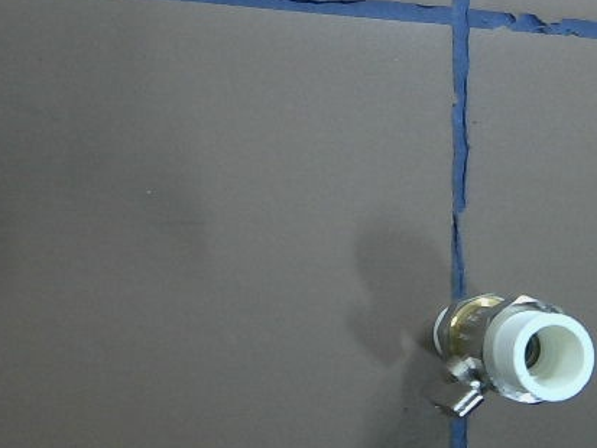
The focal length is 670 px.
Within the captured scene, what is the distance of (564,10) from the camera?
35.7 centimetres

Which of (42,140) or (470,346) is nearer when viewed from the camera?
(470,346)

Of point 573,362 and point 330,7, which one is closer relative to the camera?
point 573,362

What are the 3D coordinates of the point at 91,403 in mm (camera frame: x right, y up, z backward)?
(-94, -82, -316)

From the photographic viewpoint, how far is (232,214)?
0.329m

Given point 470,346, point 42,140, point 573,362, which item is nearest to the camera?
point 573,362

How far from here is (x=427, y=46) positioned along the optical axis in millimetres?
347

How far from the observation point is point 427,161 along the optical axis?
0.343m

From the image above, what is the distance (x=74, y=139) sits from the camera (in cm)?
32.3

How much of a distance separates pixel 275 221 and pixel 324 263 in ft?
0.104

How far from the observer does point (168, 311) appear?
0.323 m

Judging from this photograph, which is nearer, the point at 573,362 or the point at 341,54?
the point at 573,362

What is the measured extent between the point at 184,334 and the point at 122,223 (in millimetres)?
60

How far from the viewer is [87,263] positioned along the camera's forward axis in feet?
1.050

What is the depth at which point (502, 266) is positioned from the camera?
34.3 centimetres

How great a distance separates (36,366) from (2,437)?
0.033 meters

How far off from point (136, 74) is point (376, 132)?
4.73 inches

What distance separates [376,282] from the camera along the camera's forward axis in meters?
0.335

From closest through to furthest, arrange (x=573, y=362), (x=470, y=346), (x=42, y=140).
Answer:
(x=573, y=362) → (x=470, y=346) → (x=42, y=140)

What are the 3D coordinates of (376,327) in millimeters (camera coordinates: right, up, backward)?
(39, -52, -334)

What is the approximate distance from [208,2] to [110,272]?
13.9 cm

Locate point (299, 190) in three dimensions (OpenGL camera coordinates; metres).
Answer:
(0.001, 0.017, -0.334)

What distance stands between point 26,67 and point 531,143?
0.830 ft
